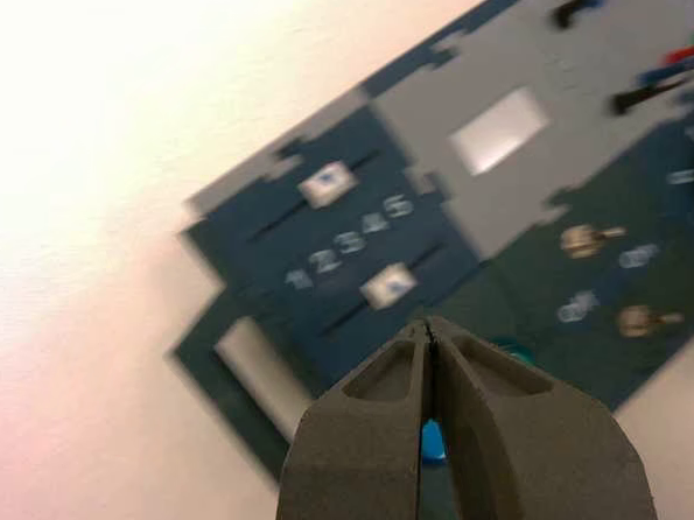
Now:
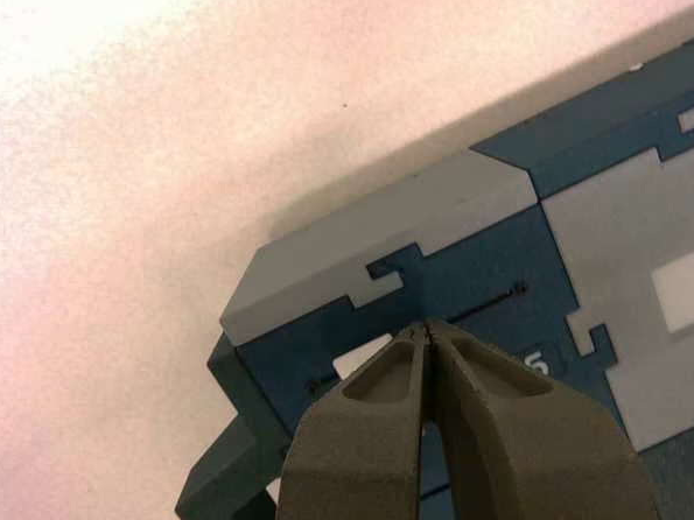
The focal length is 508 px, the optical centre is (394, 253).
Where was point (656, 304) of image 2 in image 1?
[462, 155]
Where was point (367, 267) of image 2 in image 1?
[274, 155]
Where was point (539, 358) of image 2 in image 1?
[403, 198]
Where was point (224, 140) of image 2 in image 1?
[178, 154]
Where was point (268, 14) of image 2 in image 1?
[199, 72]
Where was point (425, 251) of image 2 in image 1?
[309, 139]
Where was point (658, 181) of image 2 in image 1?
[436, 80]
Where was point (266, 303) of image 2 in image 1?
[216, 185]
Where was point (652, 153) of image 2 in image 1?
[426, 66]
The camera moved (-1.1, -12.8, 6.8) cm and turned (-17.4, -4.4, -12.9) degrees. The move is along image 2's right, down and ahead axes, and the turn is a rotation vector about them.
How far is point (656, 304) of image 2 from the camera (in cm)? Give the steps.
Match in image 1: (462, 155)
Lens distortion: small
Corrected for the turn = (462, 155) rotated by (17.4, 4.4, 12.9) degrees = (554, 3)
Parallax in y = 3 - 304 = -301 px
Pixels from centre = 3 - 253 = -250 px
Depth = (focal length × move down - pixels from centre × move ahead) / parallax = (508 × (-12.8) - (-250) × 6.8) / (-301) = (-6502.4 - (-1700)) / (-301) = -4802.4 / (-301) = 16.0 cm
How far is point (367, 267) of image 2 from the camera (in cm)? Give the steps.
Match in image 1: (274, 155)
Lens distortion: small
Corrected for the turn = (274, 155) rotated by (17.4, 4.4, 12.9) degrees = (349, -41)
Parallax in y = -41 - 267 = -308 px
Pixels from centre = -41 - 253 = -294 px
Depth = (focal length × move down - pixels from centre × move ahead) / parallax = (508 × (-12.8) - (-294) × 6.8) / (-308) = (-6502.4 - (-1999.2)) / (-308) = -4503.2 / (-308) = 14.6 cm
